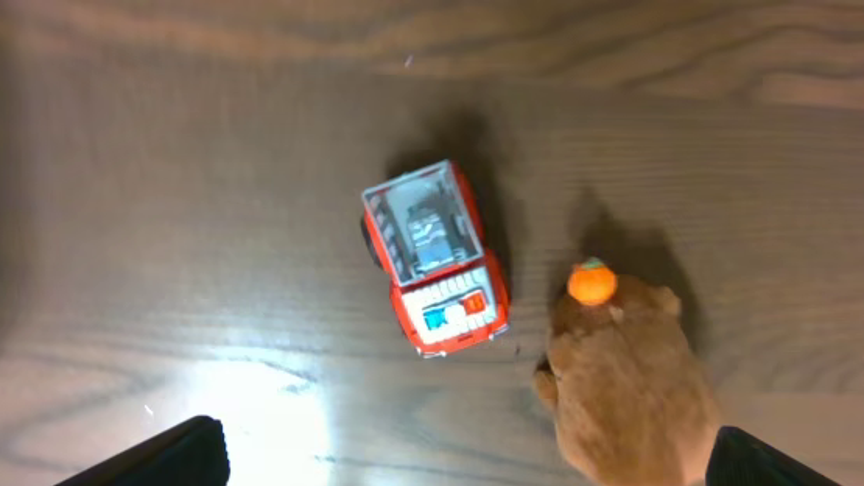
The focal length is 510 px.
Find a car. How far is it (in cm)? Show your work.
Pixel: (421, 225)
Opposite edges: (403, 176), (469, 346)
Apparent size = √((469 − 403)² + (346 − 176)²) = 182 px
Physical size ≈ 8.4 cm
Depth = focal length × physical size / apparent size = 510 × 8.4 / 182 = 23.5 cm
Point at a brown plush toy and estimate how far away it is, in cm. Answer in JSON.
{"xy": [621, 383], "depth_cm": 23.5}
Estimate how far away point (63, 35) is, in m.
0.26
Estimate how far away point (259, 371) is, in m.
0.29
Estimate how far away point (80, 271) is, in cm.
27.8
